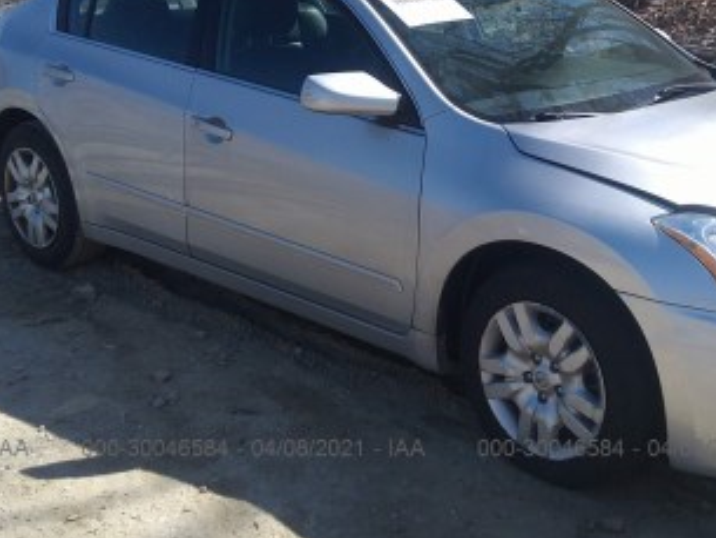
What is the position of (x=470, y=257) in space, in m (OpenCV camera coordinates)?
(0.35, -0.04, 4.38)

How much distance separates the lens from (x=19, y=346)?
5464 mm

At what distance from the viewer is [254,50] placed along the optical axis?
526cm

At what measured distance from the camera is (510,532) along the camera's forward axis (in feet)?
13.3

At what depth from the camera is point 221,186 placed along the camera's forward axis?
205 inches

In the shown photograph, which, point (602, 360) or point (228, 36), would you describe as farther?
point (228, 36)

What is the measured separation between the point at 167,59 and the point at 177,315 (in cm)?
101

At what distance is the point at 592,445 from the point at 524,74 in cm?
140

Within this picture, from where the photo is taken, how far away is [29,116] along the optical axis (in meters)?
6.19

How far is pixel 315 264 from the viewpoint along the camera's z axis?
4892mm

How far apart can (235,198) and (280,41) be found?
1.97ft

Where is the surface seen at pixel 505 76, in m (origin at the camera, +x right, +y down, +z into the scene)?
(0.50, -0.65, 4.79)

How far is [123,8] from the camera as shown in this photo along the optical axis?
5.89 metres

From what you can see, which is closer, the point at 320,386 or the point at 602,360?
the point at 602,360

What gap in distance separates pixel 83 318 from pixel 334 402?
4.33 ft

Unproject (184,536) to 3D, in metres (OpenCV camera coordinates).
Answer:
(-0.48, 0.74, 4.09)

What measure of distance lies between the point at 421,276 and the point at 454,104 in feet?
1.86

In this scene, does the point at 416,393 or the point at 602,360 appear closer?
the point at 602,360

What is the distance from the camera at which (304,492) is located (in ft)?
14.2

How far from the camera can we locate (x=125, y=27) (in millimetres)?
5832

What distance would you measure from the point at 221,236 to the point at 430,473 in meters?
1.35

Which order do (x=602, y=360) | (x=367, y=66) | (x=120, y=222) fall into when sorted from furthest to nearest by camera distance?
(x=120, y=222) > (x=367, y=66) > (x=602, y=360)

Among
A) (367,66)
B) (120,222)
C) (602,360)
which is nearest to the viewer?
(602,360)
